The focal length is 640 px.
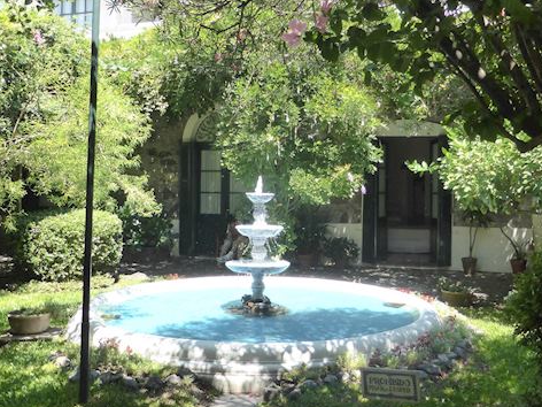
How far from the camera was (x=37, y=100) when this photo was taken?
31.2ft

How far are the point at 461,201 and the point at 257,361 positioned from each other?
3996mm

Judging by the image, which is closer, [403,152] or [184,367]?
[184,367]

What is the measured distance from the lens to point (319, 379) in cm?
543

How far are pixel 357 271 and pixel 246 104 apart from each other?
4185mm

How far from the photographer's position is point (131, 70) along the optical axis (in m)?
12.6

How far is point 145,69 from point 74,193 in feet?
11.3

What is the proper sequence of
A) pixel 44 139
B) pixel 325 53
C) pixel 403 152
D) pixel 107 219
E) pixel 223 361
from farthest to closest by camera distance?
pixel 403 152, pixel 107 219, pixel 44 139, pixel 223 361, pixel 325 53

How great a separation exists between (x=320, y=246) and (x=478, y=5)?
35.9ft

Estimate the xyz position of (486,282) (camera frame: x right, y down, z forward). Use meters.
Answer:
(3.92, 1.43, 11.65)

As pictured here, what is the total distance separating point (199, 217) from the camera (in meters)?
15.4

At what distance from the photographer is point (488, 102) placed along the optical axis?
398cm

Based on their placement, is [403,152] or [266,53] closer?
[266,53]

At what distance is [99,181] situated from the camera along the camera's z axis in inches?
414

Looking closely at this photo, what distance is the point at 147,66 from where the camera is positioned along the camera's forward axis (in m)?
12.7

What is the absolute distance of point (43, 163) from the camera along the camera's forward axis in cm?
928

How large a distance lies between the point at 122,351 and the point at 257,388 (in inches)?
57.3

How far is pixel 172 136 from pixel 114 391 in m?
10.7

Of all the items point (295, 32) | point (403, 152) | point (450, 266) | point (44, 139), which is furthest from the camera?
point (403, 152)

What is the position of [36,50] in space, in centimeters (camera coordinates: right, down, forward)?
(-353, -231, 963)

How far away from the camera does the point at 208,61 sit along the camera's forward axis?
432 inches

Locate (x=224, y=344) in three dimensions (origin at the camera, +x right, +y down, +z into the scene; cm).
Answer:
(-43, 129, 599)

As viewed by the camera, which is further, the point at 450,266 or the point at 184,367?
the point at 450,266
